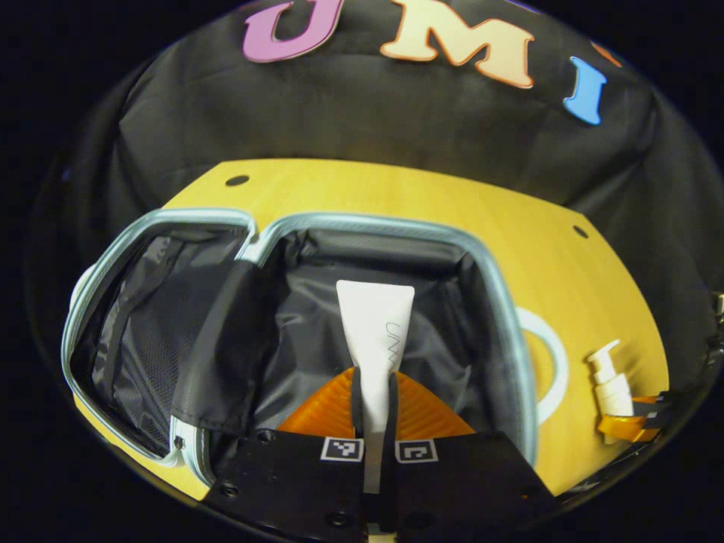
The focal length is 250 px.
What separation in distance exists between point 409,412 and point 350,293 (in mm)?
100

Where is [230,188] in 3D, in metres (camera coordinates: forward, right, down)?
(0.435, -0.286, -0.202)

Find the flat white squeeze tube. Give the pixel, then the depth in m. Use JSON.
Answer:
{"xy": [376, 332], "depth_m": 0.151}

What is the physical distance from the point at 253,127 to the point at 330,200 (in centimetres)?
35.7

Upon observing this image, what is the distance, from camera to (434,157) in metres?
0.511

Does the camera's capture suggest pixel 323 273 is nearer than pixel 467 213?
Yes

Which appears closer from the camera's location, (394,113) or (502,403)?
(502,403)

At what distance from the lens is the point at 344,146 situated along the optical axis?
511 mm

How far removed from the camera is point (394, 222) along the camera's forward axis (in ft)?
0.777

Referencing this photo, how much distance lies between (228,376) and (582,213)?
3.219 feet

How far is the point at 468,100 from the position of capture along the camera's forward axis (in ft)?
1.202

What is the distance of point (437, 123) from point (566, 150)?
387 millimetres

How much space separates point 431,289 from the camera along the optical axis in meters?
0.261

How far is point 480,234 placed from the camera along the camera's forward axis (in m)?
0.374

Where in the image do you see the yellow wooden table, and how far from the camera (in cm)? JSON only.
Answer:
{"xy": [488, 219], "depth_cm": 41.0}

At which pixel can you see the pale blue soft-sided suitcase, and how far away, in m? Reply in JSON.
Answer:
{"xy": [502, 332], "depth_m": 0.166}

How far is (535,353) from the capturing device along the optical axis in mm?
216

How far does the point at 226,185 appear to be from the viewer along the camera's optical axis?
0.445m

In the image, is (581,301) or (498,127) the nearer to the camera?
(581,301)

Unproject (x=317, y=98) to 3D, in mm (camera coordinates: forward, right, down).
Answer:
(401, -110, -439)
